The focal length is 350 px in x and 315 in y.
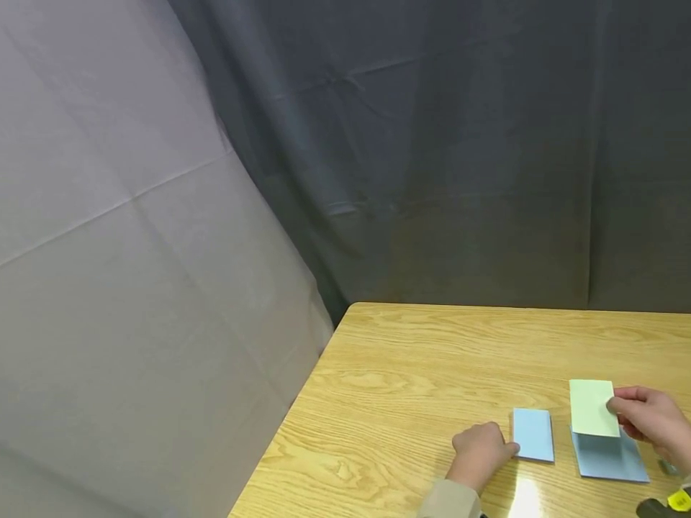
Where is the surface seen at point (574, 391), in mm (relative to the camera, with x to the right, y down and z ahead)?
(308, 198, 449)

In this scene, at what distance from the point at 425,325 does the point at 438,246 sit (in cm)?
20.3

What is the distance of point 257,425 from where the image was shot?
64.9 centimetres

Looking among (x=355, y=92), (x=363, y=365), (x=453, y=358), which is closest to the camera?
(x=355, y=92)

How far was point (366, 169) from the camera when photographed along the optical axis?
2.179 feet

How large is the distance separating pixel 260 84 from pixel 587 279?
2.316 feet

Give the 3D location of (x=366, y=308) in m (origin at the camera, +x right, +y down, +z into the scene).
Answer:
(0.056, 0.141, 0.894)

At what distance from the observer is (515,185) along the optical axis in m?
0.554

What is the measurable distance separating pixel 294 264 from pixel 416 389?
354 millimetres

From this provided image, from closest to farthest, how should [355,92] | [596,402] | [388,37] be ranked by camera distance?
[596,402]
[388,37]
[355,92]

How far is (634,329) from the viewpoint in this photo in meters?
0.575

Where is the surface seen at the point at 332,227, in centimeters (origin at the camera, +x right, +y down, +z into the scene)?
(-2.6, -7.8, 79.0)

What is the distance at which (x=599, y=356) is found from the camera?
551 mm

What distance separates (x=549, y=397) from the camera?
540mm

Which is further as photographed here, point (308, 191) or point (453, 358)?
point (308, 191)

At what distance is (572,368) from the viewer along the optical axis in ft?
1.825

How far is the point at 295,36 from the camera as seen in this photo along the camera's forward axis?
56.2cm

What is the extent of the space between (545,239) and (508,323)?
212mm

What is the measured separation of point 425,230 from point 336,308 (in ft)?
1.243

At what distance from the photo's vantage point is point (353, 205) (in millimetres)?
728

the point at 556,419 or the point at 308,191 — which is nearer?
the point at 556,419

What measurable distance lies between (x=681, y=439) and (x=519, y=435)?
20.9cm
